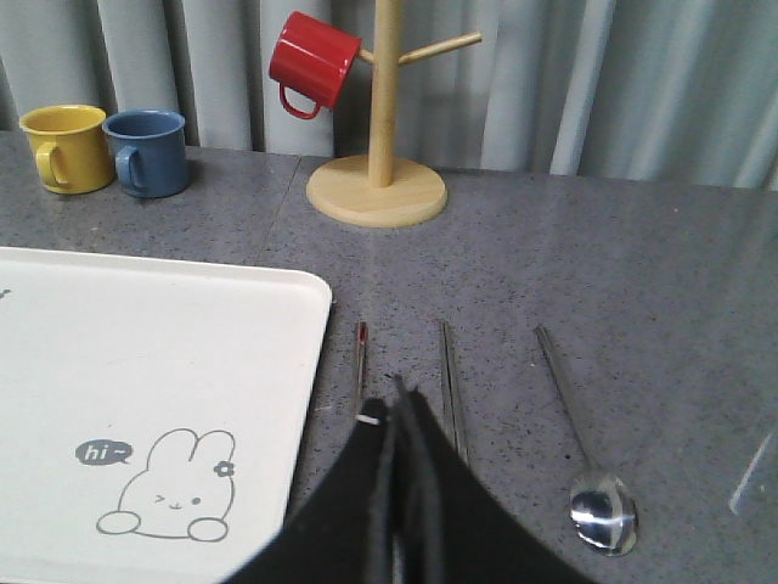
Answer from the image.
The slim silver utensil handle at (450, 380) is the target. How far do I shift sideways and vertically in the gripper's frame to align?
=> It's 4.0 centimetres to the right and 14.0 centimetres down.
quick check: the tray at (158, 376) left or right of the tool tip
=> It's left for the tray at (158, 376).
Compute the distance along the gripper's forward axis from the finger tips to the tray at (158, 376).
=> The tray at (158, 376) is 25.2 centimetres ahead.
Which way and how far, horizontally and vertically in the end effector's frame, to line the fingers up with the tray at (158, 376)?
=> To center the tray at (158, 376) on the tool axis, the gripper moves 15.5 centimetres to the left and 13.0 centimetres down.
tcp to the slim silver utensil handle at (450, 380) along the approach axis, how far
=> I'd say 26.5 centimetres.
